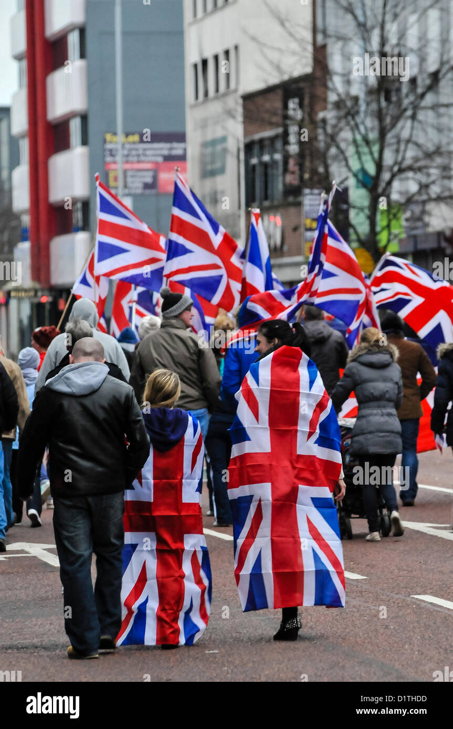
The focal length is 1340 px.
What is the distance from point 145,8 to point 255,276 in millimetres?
42536

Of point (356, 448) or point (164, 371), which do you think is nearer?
point (164, 371)

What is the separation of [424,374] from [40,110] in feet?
154

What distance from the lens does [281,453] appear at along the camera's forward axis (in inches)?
308

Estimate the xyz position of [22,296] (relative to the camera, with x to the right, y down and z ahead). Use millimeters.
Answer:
(-7327, -2458, 48219)

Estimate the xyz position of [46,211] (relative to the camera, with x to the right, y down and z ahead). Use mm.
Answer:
(-7857, -6697, 58812)

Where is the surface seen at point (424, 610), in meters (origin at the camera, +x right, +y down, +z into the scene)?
(1.26, 1.57, 8.56)

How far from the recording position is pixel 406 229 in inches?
1455

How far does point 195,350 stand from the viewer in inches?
471

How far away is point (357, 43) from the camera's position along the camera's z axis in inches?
1378

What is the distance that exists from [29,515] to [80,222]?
142 feet

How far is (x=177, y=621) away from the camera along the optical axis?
7.65 metres

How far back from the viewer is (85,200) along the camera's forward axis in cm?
5553

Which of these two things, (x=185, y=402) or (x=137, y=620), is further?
(x=185, y=402)

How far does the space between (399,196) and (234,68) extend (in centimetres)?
1409

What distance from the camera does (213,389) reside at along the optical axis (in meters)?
11.9

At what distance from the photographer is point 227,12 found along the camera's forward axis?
50781 millimetres

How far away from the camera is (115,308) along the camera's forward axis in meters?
20.6

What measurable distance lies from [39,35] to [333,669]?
54578mm

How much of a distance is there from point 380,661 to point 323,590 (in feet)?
2.22

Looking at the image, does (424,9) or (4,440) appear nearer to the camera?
(4,440)
